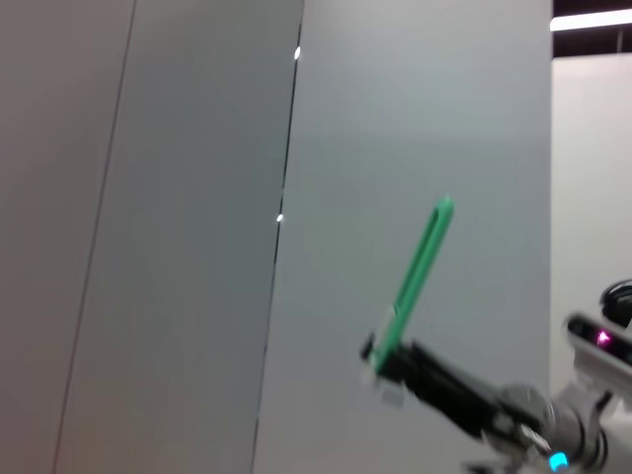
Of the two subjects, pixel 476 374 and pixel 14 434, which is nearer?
pixel 14 434

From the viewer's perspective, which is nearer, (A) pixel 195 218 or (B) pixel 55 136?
(B) pixel 55 136

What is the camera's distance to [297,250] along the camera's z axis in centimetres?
92.7

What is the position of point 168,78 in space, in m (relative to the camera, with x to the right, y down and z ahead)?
(-0.155, -0.178, 0.667)

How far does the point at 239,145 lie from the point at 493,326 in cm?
42.4

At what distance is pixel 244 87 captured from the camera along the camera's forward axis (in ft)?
2.746

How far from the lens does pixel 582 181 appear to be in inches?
94.02

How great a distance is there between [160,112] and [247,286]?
291mm

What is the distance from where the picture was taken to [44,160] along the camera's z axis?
501 mm

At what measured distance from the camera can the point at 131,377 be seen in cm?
61.1

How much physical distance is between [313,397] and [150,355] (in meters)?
0.303

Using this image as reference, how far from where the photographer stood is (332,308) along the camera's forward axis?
88.8 cm

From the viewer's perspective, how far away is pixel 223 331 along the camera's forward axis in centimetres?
78.3

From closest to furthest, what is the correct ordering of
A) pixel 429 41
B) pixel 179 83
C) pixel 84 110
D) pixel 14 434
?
1. pixel 14 434
2. pixel 84 110
3. pixel 179 83
4. pixel 429 41

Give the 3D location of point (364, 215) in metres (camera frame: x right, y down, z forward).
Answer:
(0.084, -0.036, 0.913)

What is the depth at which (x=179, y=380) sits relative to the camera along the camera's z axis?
2.264ft

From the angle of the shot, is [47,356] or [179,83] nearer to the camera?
[47,356]

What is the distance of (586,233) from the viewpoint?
2250 millimetres

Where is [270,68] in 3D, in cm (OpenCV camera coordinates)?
(-5.9, -25.9, 91.2)

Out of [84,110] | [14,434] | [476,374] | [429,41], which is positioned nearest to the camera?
[14,434]

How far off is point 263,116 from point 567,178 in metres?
1.871

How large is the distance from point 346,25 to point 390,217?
34.8 cm

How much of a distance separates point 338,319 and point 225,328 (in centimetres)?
17.8
